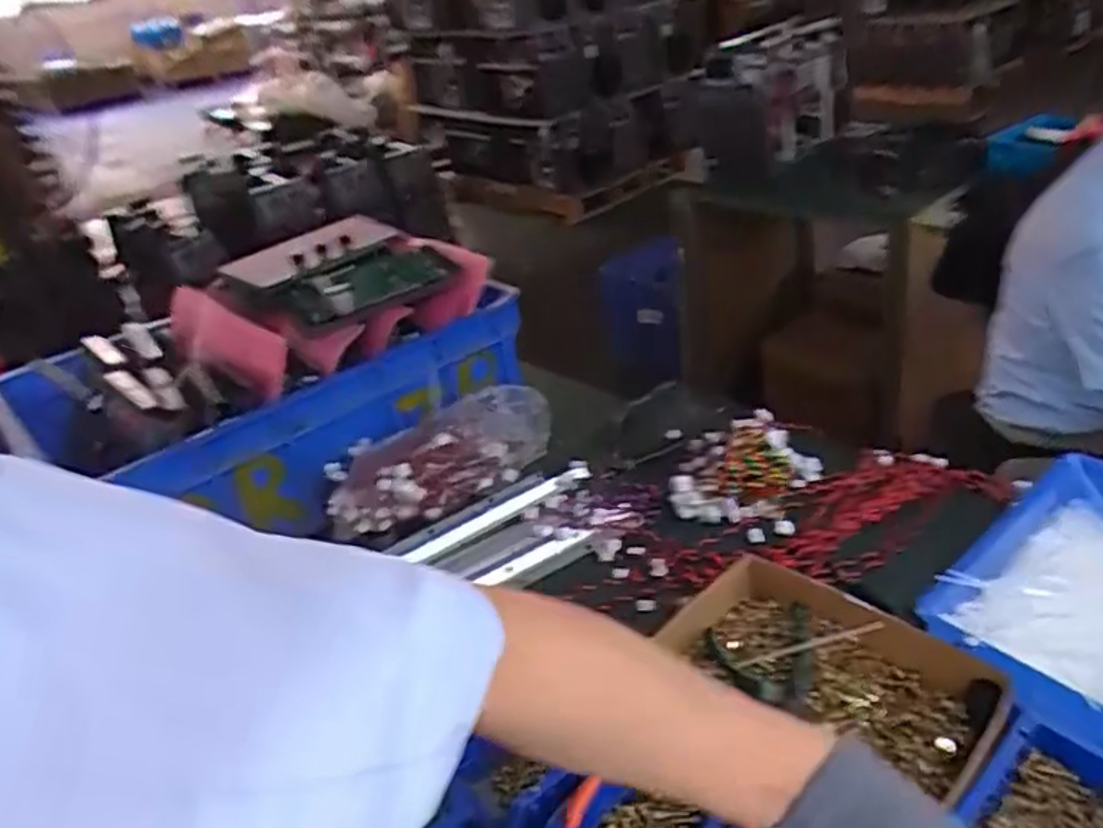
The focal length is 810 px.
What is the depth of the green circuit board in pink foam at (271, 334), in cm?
116.6
